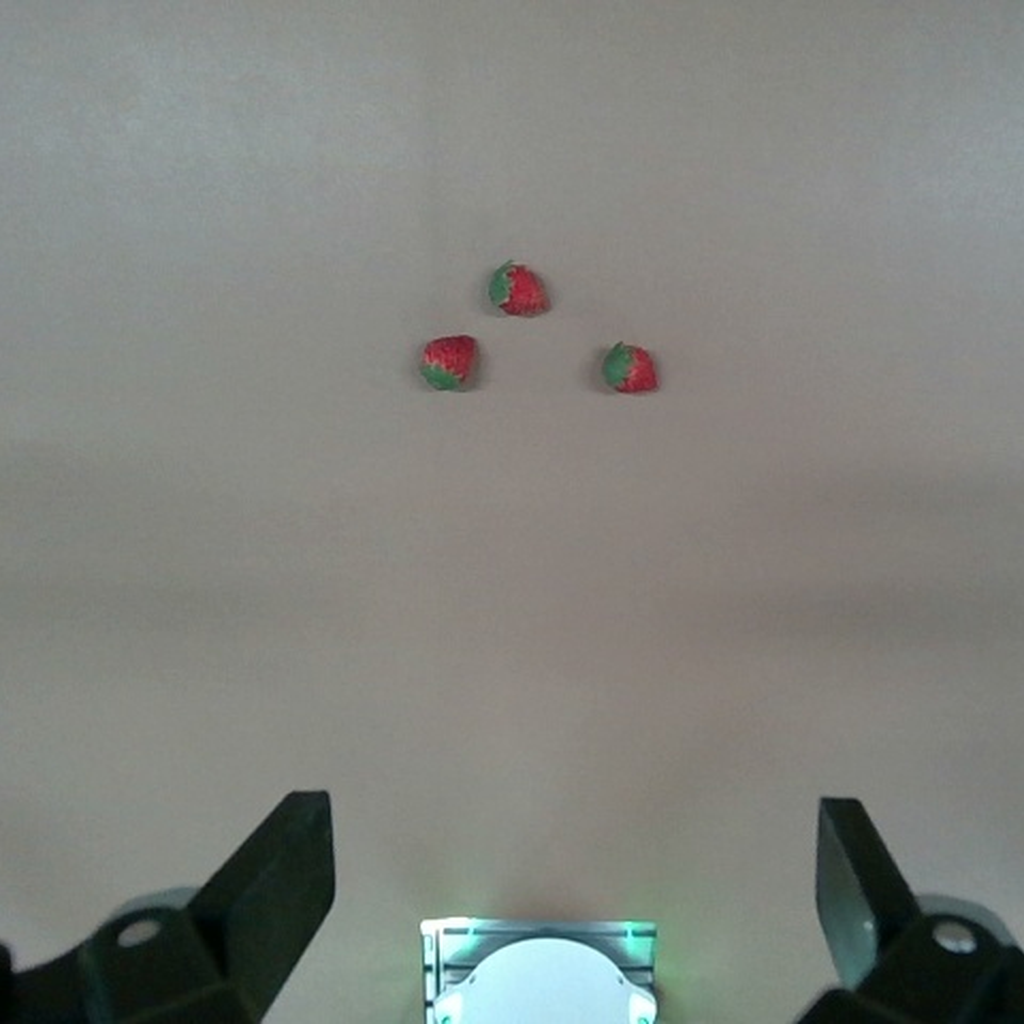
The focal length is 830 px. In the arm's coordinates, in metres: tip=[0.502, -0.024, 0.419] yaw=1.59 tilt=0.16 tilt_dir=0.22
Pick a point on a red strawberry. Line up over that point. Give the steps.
Red strawberry: pixel (449, 357)
Going straight down, the gripper lands at: (594, 438)
Error right in the image ≈ -0.092 m
Error up in the image ≈ 0.059 m
Image right, in the arm's axes = (cos(yaw), sin(yaw)) = (cos(1.59), sin(1.59)) = (-0.019, 1.000)
Image up, in the arm's axes = (-sin(yaw), cos(yaw)) = (-1.000, -0.019)
Move = error right * image right + error up * image up = -0.092 * (-0.019, 1.000) + 0.059 * (-1.000, -0.019) = (-0.057, -0.093) m
Goal = tip + move = (0.502, -0.024) + (-0.057, -0.093) = (0.445, -0.117) m
Distance to move = sqrt((-0.057)^2 + (-0.093)^2) = 0.109 m
Lined up to begin with (within 0.02 m)? 0.109 >= 0.02, so no
